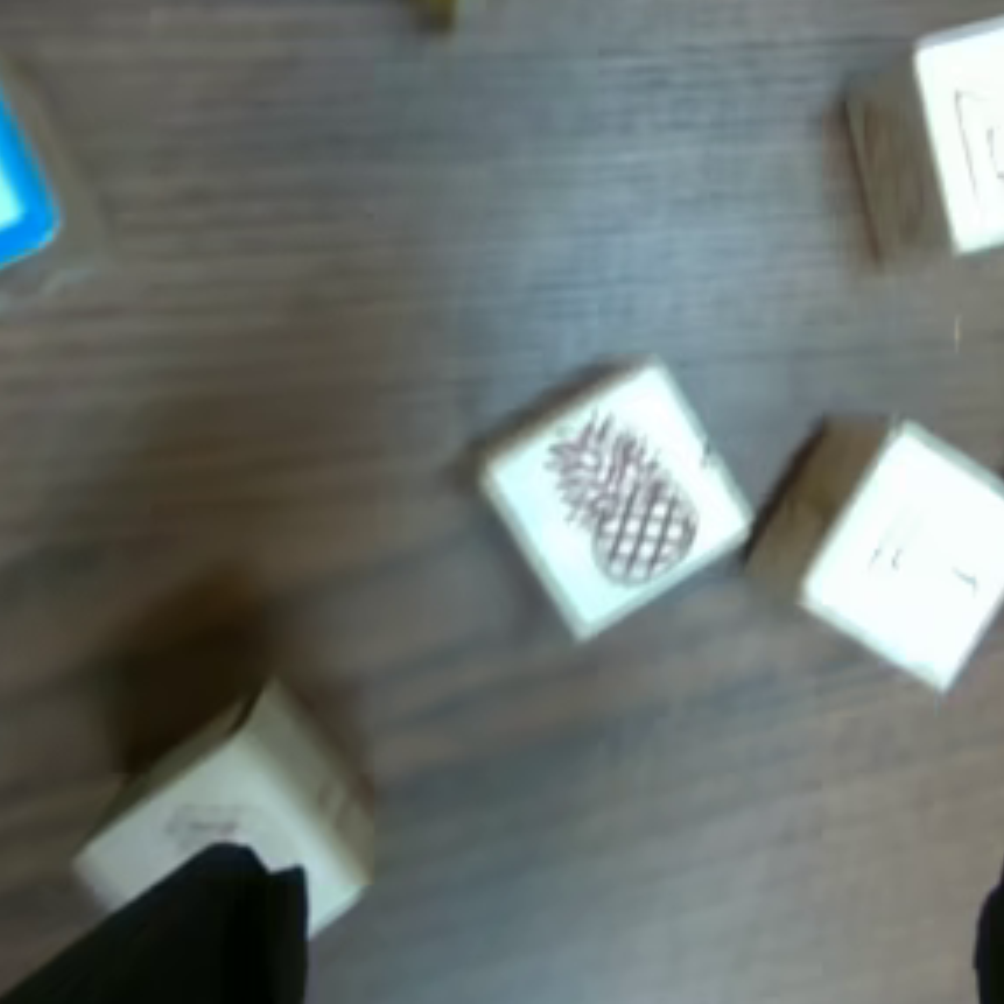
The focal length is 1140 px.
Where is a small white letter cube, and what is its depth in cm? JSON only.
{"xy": [897, 543], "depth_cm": 17.2}
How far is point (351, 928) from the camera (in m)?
0.198
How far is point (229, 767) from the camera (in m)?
0.162
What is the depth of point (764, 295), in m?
0.196
